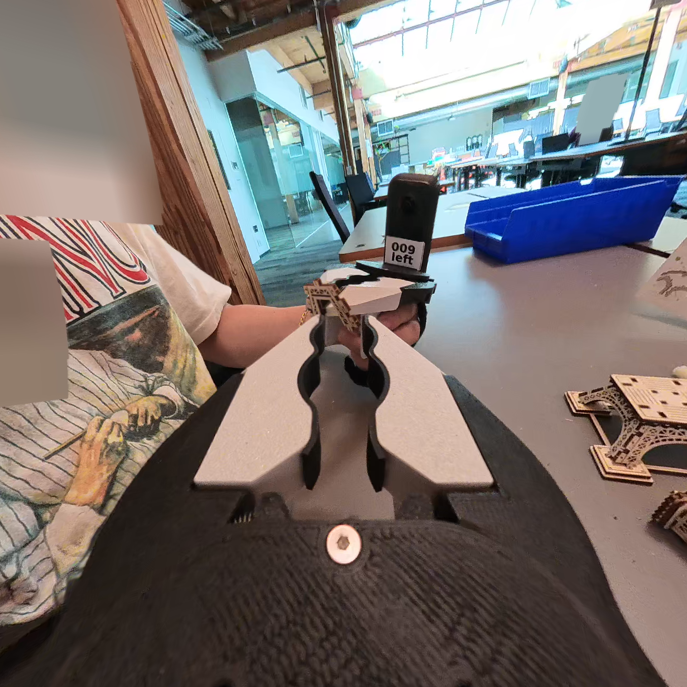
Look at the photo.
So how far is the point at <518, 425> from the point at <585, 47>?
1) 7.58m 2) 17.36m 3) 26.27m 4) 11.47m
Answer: 1
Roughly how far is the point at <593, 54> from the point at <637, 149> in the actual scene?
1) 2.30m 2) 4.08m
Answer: 2
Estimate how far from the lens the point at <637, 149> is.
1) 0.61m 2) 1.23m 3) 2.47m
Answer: 3
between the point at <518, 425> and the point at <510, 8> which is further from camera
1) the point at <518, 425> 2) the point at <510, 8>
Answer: 2
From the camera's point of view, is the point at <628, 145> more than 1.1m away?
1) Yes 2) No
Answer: 1
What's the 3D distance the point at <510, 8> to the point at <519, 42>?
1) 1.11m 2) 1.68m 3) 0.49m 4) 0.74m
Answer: 3
